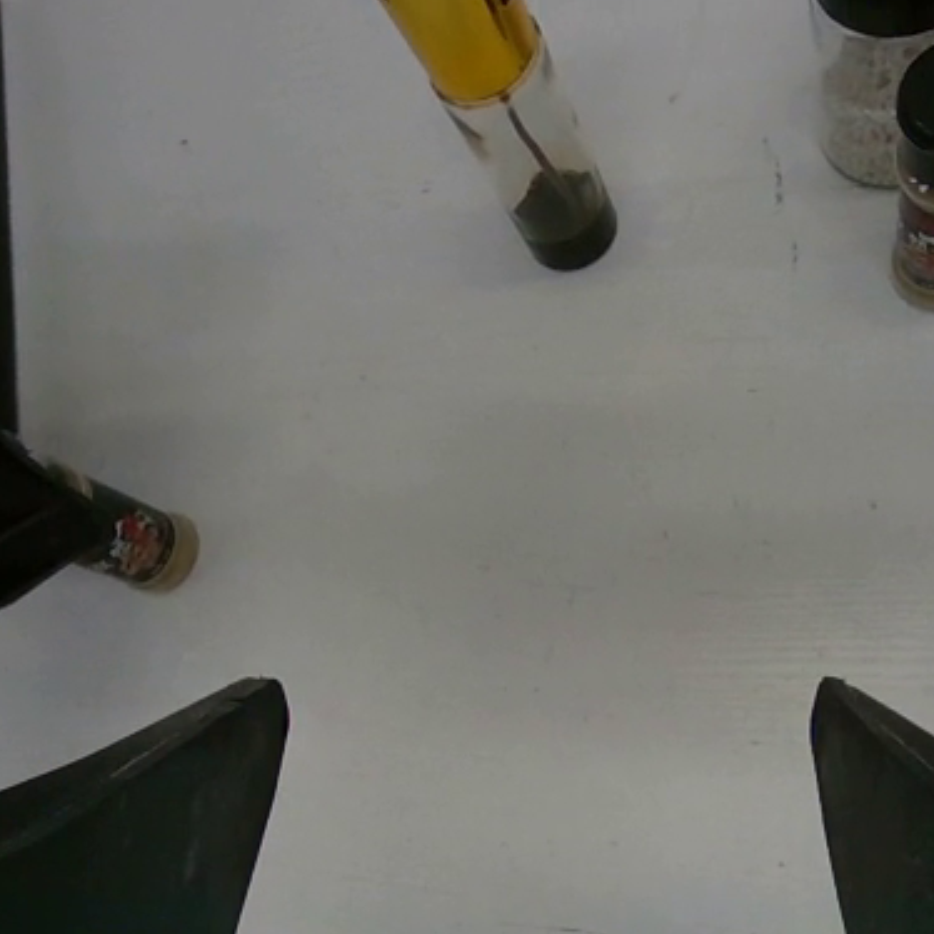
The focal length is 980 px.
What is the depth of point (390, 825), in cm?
40.2
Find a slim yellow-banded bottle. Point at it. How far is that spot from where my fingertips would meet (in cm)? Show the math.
Where the fingertips would meet: pixel (545, 703), depth ≈ 14.9 cm
Slim yellow-banded bottle: pixel (473, 31), depth ≈ 30.5 cm
Forward = object depth - fingertip depth = 30.5 - 14.9 = 15.6 cm
Right of the fingertips ≈ -3.0 cm
Down from the fingertips ≈ -19.4 cm
Distance = √(forward² + right² + down²) = √(15.6² + (-3.0)² + (-19.4)²) = 25.1 cm
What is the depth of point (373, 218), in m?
0.472
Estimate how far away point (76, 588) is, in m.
0.472
